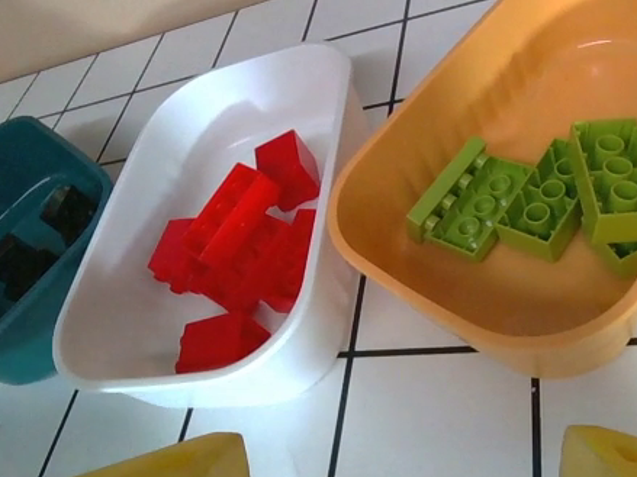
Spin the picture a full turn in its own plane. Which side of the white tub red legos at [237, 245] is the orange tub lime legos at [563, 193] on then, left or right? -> Right.
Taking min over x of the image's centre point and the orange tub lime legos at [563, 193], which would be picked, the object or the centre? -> The centre.
